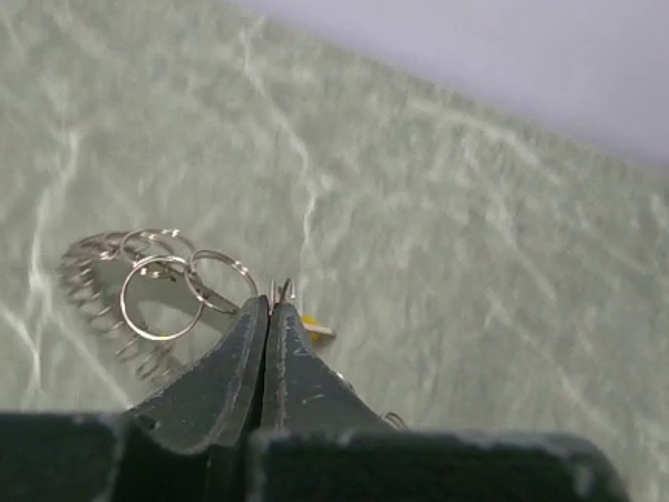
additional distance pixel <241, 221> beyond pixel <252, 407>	0.34 meters
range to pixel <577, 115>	0.59 meters
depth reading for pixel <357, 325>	0.38 meters
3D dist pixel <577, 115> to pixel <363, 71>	0.21 meters
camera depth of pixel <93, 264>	0.38 meters
